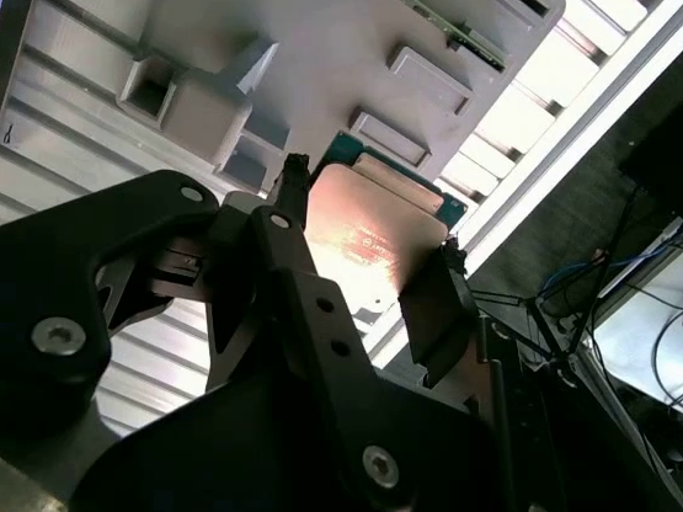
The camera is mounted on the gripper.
From the viewpoint of this photo, the grey plastic tray at 305,43 is 309 mm away.
The camera sees the spot at 214,127 at a depth of 195 mm.
The actual distance between the grey plastic tray at 305,43 and the small flat square cpu at 368,233 is close to 206 mm.
Between the spot at 446,118 and the spot at 417,251, the distance is 207 mm.
Looking through the camera, the spot at 566,389 is about 106 mm away.
The camera is separated from the small flat square cpu at 368,233 by 150 mm.
As the crow flies, the spot at 91,234 to the spot at 496,36 is 297 mm.
